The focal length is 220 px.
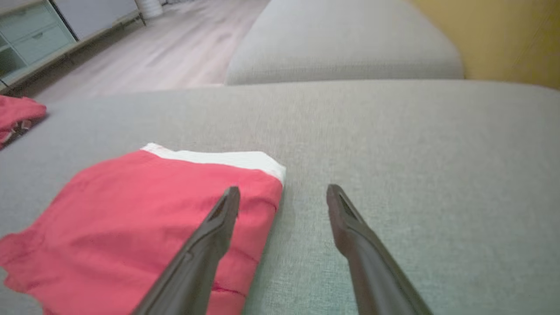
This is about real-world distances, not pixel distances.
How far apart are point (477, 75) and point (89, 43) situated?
3.225 metres

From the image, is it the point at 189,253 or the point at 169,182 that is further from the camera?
the point at 169,182

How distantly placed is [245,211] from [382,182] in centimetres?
12.5

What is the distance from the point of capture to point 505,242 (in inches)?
5.96

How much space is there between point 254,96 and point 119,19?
2.766m

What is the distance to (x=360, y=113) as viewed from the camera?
0.264 meters

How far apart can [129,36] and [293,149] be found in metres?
2.908

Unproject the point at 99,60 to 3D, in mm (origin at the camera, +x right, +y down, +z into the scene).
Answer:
(-1551, -987, 1786)

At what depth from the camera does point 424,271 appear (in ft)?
0.482

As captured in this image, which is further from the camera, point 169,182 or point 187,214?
point 169,182

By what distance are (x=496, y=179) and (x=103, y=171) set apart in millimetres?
339

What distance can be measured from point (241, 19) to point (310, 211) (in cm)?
246.2

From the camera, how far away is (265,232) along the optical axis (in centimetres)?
15.6

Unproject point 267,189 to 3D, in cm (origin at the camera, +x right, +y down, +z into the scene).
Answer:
(-0.9, 1.1, 16.3)

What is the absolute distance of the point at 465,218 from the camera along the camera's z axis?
0.544 ft

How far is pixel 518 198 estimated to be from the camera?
0.564ft

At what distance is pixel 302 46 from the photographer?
0.497 metres

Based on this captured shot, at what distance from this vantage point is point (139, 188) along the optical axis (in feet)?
0.530

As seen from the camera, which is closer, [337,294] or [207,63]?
[337,294]

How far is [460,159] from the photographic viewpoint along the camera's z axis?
0.667ft

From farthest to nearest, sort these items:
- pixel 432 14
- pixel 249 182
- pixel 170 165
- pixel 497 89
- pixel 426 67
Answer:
pixel 432 14, pixel 426 67, pixel 497 89, pixel 170 165, pixel 249 182

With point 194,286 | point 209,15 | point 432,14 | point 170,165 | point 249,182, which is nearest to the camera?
point 194,286

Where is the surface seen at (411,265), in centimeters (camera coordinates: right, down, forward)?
(9.2, 6.4, 15.0)
